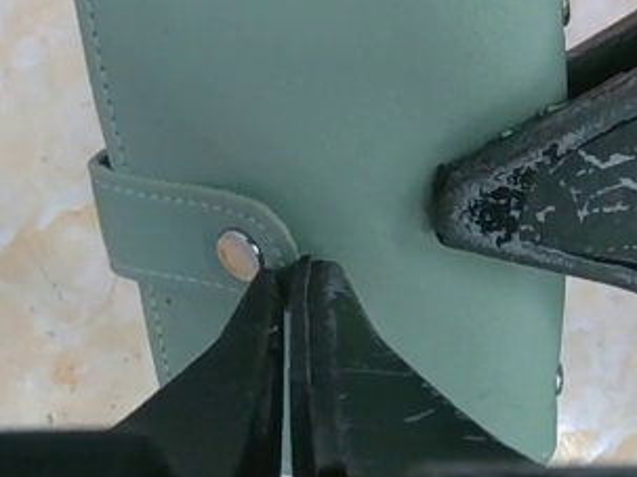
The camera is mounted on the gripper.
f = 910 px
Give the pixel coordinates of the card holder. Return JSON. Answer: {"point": [341, 61]}
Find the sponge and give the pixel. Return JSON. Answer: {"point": null}
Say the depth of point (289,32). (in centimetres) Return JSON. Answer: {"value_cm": 13.5}
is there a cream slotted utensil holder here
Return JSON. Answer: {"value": false}
